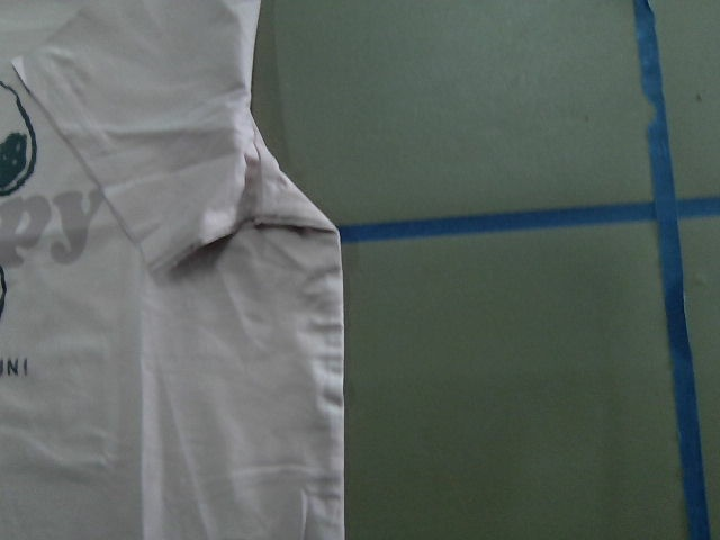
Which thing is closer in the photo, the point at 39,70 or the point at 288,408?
the point at 288,408

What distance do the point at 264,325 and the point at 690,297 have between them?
0.715 ft

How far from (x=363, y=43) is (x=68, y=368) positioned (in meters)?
0.248

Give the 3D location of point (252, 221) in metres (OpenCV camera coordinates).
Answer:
(-0.061, -0.027, 0.293)

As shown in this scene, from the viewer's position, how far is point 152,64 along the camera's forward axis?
0.312 m

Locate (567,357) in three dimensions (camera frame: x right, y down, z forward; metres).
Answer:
(0.104, 0.045, 0.262)

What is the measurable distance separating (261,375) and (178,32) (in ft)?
0.688

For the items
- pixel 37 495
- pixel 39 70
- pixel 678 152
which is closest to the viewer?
pixel 678 152

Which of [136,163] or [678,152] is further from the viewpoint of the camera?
[136,163]

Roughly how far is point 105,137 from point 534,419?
0.946 ft

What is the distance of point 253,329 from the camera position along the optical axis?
286mm

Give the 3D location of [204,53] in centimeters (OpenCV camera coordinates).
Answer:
(-9.3, -12.7, 30.8)

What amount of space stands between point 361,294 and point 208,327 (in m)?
0.088

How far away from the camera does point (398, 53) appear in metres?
0.291

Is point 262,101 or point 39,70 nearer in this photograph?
point 262,101

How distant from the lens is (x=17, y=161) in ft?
1.040

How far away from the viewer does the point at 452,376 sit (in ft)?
0.883

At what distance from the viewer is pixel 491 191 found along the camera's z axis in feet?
0.905

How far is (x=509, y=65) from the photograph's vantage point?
11.07 inches

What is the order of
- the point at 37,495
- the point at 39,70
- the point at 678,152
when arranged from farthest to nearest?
the point at 39,70 → the point at 37,495 → the point at 678,152

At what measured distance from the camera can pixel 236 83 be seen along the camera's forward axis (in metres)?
0.299

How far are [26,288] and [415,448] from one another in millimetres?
242

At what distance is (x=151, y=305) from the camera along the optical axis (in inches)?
11.58
